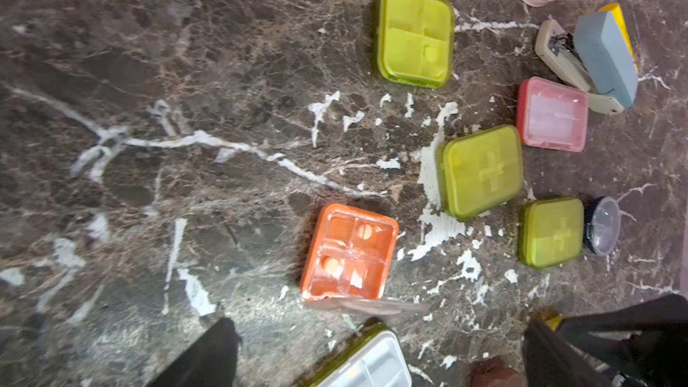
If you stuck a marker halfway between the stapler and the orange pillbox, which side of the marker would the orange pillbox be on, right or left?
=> left
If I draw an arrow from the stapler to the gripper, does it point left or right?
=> left
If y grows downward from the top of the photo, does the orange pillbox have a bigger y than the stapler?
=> yes
